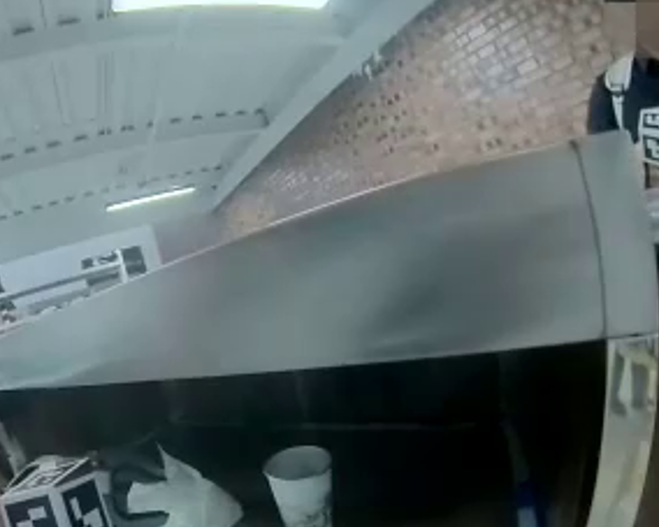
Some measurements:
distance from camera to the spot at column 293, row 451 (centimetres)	35.1
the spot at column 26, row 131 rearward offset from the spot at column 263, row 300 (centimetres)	196.8
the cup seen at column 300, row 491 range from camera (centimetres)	29.8
